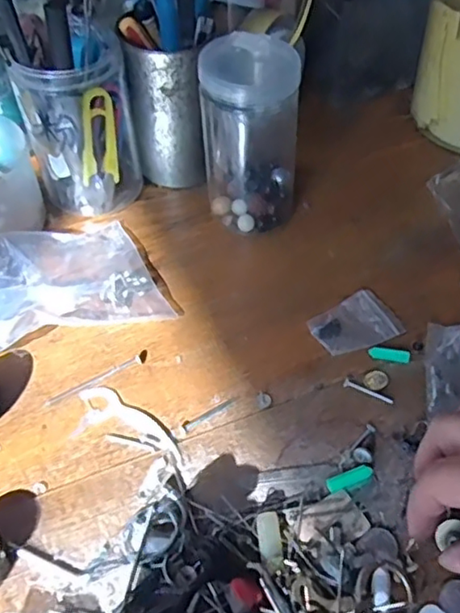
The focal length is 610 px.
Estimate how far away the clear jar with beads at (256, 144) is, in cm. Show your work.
Opposite edges: (246, 32), (246, 233)
Physical size ≈ 14.0 cm
Size in the image = 233 - 32 = 201 px
Depth = focal length * physical size / size in the image = 610 * 14.0 / 201 = 42.5 cm
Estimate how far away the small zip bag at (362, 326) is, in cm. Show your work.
Opposite edges: (323, 347), (389, 308)
Physical size ≈ 5.0 cm
Size in the image = sqrt((389 - 323)^2 + (347 - 308)^2) = 77 px
Depth = focal length * physical size / size in the image = 610 * 5.0 / 77 = 39.6 cm
